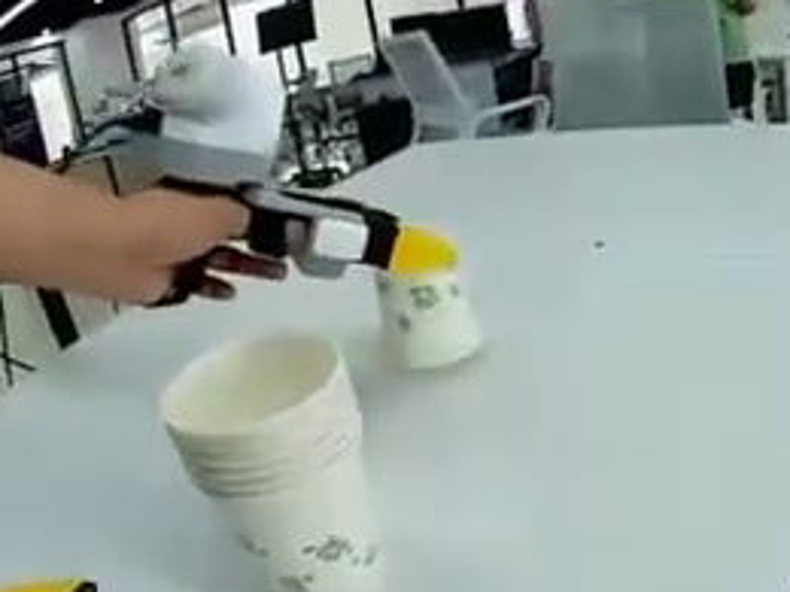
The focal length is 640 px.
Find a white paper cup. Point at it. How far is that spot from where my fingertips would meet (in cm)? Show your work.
Where the fingertips would meet: at (490, 551), depth ≈ 12.8 cm
White paper cup: at (429, 329), depth ≈ 42.1 cm
Ahead = object depth - fingertip depth = 42.1 - 12.8 = 29.3 cm
Right of the fingertips ≈ -1.6 cm
Down from the fingertips ≈ -2.9 cm
Distance = √(ahead² + right² + down²) = √(29.3² + (-1.6)² + (-2.9)²) = 29.5 cm
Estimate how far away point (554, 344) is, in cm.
44.0
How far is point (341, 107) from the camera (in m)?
4.98
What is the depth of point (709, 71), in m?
1.39
